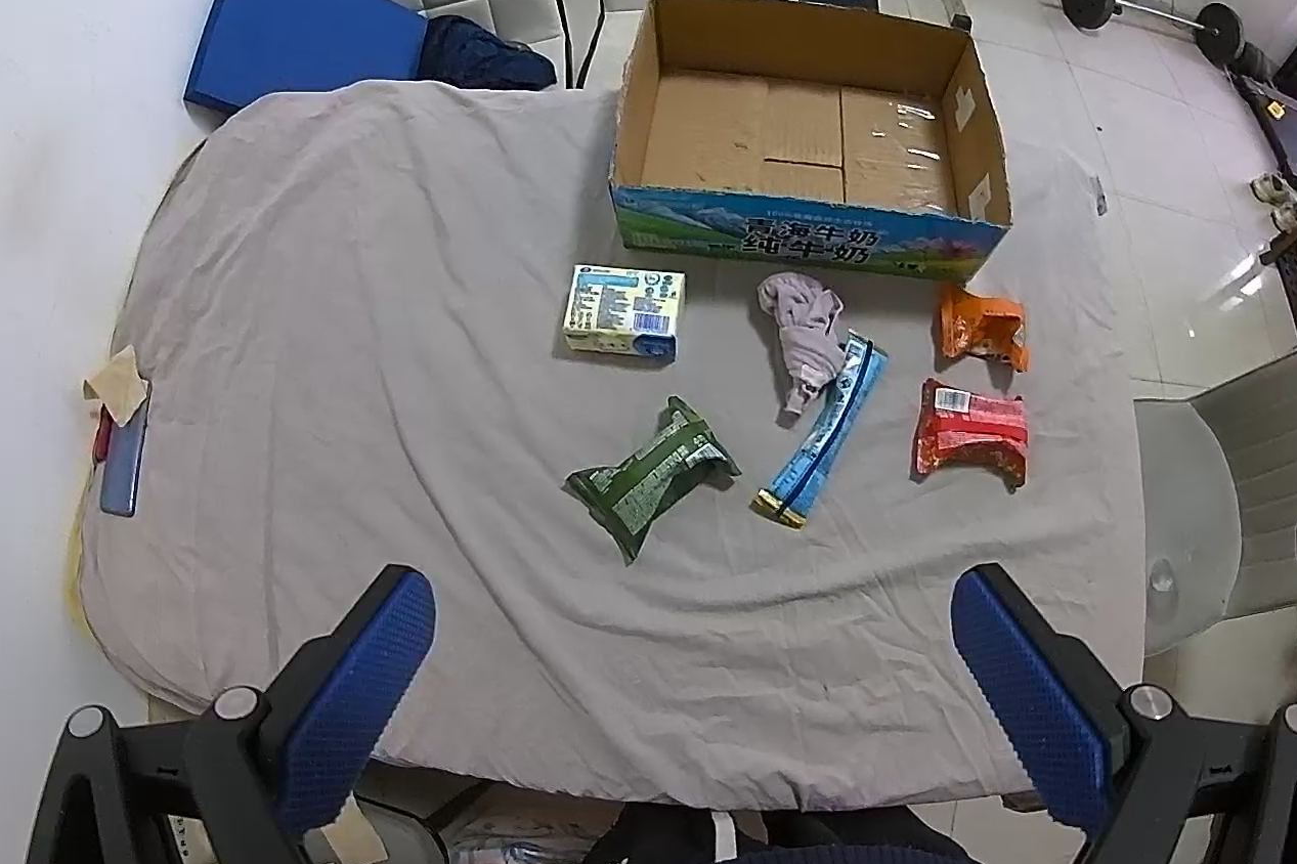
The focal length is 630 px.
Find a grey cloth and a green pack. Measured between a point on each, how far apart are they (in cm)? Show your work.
Grey cloth: at (803, 309), depth ≈ 48.8 cm
Green pack: at (633, 493), depth ≈ 45.6 cm
Gap in the image plane ≈ 19.0 cm
Depth gap = 48.8 - 45.6 = 3.2 cm
Distance = sqrt(gap in the image plane^2 + depth gap^2) = sqrt(19.0^2 + 3.2^2) = 19.3 cm
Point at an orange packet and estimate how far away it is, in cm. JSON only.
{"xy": [985, 328], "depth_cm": 49.2}
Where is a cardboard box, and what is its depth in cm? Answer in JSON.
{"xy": [809, 133], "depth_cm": 56.1}
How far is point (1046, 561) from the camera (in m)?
0.43
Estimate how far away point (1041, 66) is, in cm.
156.8
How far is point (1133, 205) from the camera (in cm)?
138.8
